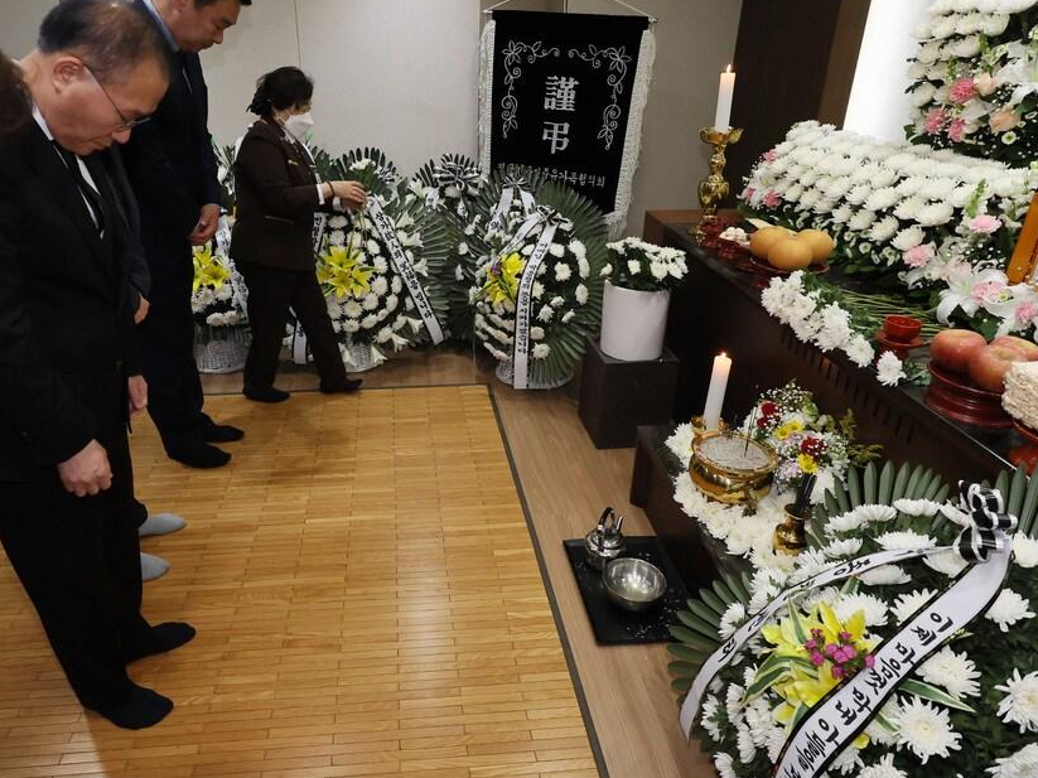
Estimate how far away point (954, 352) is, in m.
1.640
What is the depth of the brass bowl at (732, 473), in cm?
219.1
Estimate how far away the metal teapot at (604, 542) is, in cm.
238.9
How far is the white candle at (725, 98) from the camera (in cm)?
276.1
